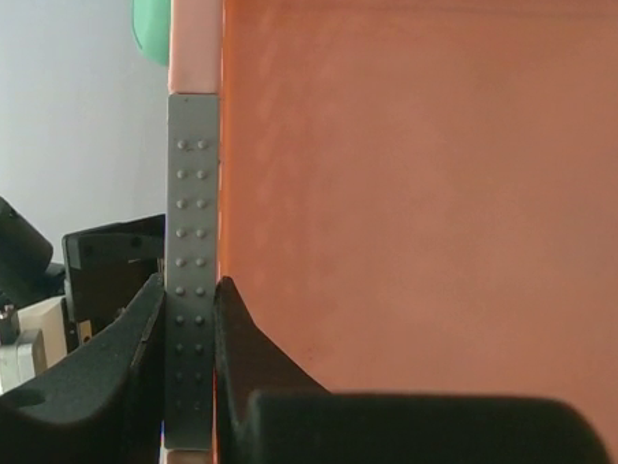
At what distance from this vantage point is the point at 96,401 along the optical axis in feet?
0.222

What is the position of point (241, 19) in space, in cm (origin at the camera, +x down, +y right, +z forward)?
(-7.3, -2.4, 19.9)

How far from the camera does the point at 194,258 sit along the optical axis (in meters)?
0.117

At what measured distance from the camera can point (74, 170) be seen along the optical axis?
75.3 centimetres

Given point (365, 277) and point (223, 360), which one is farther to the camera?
point (365, 277)

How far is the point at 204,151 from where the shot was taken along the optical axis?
0.117m

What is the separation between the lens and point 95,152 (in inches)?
29.59

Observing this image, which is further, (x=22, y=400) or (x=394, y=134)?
(x=394, y=134)

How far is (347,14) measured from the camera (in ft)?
0.681

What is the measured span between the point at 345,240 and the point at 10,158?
649 millimetres

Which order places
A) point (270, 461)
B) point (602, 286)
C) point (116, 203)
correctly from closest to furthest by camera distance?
point (270, 461) → point (602, 286) → point (116, 203)

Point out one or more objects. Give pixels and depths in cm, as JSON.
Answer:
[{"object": "grey dotted strip", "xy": [193, 197], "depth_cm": 11.7}]

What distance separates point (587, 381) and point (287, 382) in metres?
0.191

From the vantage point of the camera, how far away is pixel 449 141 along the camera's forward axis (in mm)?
219

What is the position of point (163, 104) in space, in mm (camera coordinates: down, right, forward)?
(-168, -193, 753)

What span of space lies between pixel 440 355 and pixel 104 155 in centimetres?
64.0

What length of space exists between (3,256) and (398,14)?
33.6cm

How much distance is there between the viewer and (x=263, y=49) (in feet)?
0.661
